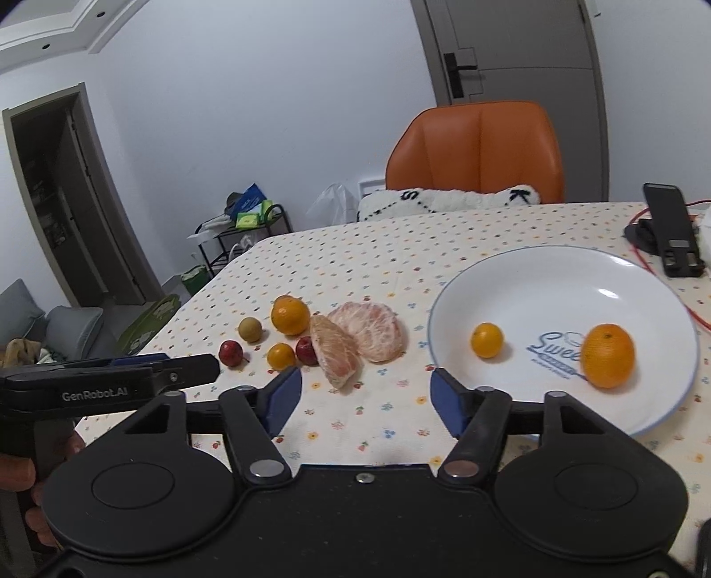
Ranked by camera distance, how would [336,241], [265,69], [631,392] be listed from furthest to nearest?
[265,69] > [336,241] > [631,392]

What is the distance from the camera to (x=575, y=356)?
0.678 ft

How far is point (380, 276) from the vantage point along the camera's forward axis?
1.275 ft

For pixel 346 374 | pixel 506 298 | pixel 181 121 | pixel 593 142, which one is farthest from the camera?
pixel 181 121

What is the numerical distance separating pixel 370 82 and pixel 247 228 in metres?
1.07

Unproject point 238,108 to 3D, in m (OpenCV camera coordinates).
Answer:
(-0.765, -1.112, 1.662)

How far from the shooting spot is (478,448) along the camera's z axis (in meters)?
0.06

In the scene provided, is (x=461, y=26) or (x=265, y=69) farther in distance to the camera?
(x=265, y=69)

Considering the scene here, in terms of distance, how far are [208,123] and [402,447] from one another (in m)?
2.22

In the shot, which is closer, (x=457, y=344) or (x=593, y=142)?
(x=457, y=344)

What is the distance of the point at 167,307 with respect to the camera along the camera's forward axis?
90.14 inches

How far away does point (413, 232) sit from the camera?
477 mm

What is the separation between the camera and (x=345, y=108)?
1.55 m

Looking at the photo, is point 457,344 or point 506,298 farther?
point 506,298

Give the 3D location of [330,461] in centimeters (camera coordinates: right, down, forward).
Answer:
(-2.3, 11.0, 19.7)

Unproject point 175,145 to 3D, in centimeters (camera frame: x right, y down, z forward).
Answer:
(-134.3, -104.6, 188.7)

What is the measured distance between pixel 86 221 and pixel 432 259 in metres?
3.24

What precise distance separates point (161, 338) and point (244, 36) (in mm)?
1882

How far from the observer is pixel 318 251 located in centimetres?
50.1

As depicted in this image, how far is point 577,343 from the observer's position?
8.49 inches

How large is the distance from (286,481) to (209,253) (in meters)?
2.39

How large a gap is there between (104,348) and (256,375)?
1490 mm

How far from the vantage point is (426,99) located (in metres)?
1.43
